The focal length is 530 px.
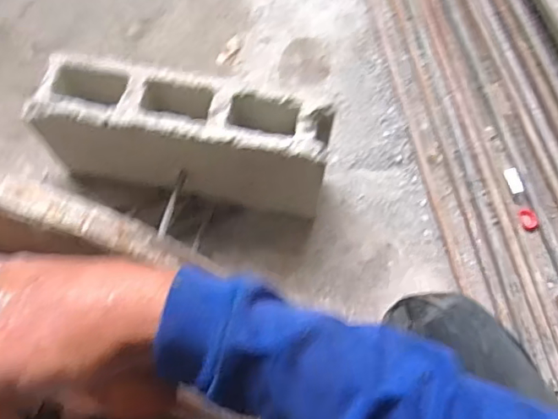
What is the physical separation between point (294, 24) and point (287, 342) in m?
0.878

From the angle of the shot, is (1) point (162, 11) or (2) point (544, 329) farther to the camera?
(1) point (162, 11)

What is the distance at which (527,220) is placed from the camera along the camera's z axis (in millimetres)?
834

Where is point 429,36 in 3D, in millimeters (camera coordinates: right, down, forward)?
(276, -316, 975)

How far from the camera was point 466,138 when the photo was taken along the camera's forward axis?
0.890 meters

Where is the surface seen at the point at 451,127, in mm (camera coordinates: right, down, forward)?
(291, -137, 898)

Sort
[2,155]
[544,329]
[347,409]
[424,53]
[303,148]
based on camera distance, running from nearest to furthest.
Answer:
1. [347,409]
2. [303,148]
3. [544,329]
4. [2,155]
5. [424,53]

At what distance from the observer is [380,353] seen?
245mm

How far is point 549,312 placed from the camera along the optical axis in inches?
30.32

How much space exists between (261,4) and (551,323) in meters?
0.745

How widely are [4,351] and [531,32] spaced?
102.7cm

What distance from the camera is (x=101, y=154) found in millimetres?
816

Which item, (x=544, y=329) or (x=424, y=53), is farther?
(x=424, y=53)

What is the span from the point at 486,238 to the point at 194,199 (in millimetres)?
453

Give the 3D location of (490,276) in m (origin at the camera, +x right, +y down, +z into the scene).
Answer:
(0.315, 0.100, 0.794)

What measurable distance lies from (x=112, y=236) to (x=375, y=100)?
0.682 m

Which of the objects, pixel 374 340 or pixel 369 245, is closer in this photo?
pixel 374 340

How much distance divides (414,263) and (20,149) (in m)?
0.654

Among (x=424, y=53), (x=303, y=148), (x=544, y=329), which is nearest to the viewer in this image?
(x=303, y=148)

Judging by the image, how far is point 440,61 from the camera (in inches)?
37.53

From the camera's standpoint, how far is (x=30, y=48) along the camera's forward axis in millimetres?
965

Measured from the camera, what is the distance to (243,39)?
0.986m

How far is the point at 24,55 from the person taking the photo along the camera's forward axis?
3.141ft
